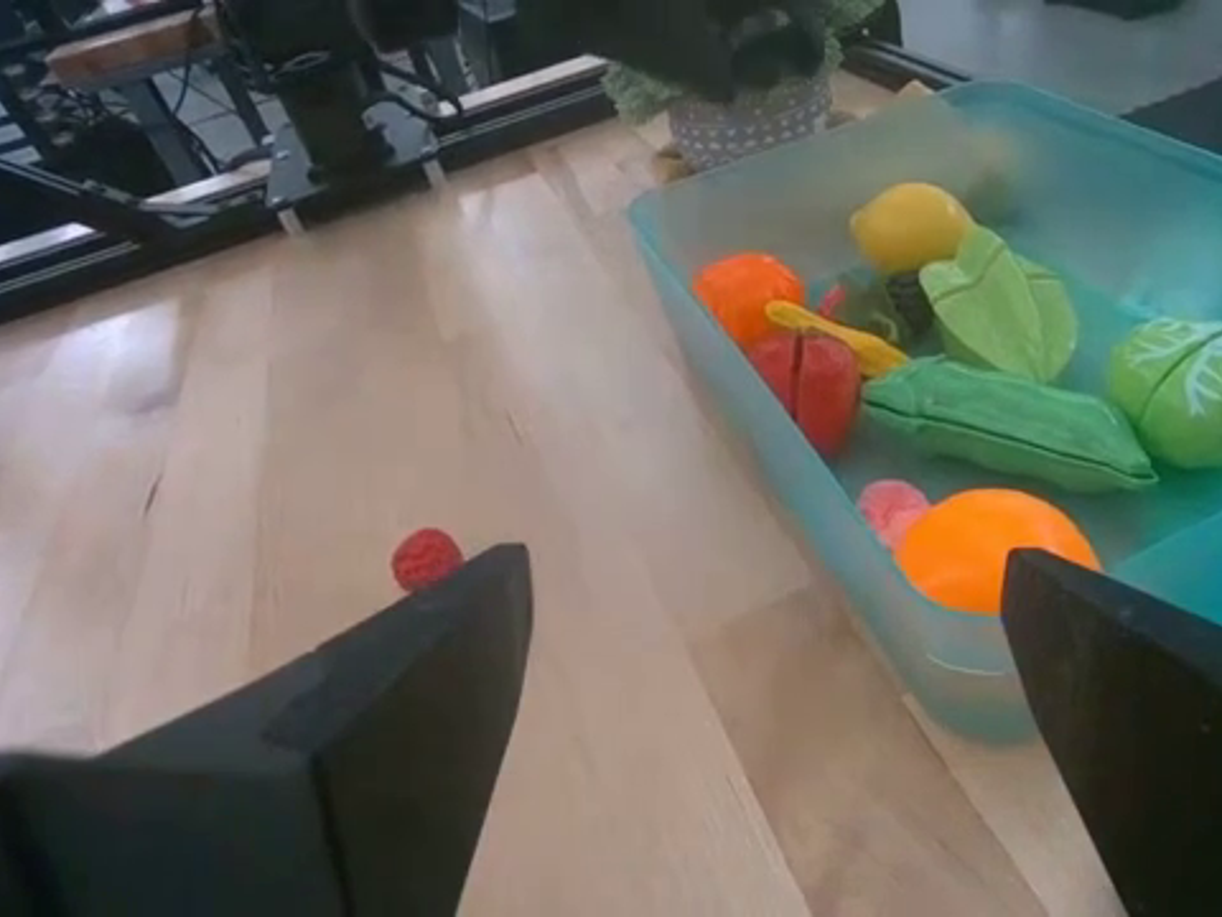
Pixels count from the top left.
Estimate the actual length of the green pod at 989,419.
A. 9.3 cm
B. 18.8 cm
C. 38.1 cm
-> A. 9.3 cm
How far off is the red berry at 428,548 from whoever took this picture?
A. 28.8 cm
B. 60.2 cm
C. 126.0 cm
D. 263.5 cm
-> A. 28.8 cm
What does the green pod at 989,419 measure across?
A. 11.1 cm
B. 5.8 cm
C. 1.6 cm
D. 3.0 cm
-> D. 3.0 cm
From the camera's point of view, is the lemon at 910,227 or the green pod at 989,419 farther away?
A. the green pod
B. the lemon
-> B. the lemon
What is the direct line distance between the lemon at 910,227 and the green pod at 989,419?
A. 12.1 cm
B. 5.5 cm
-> A. 12.1 cm
